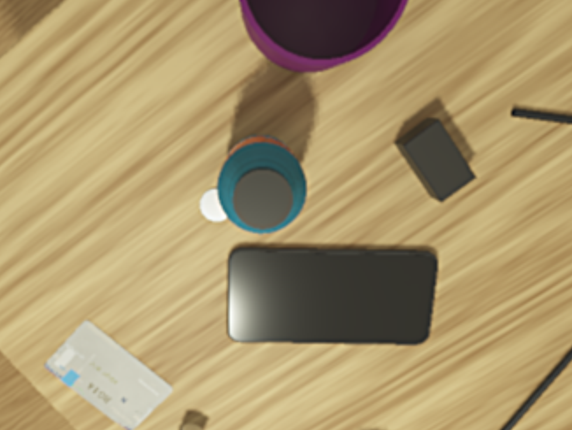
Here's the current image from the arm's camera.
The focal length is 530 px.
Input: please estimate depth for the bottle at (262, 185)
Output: 26.3 cm.
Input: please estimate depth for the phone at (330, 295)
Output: 37.9 cm.
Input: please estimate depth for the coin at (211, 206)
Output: 36.6 cm.
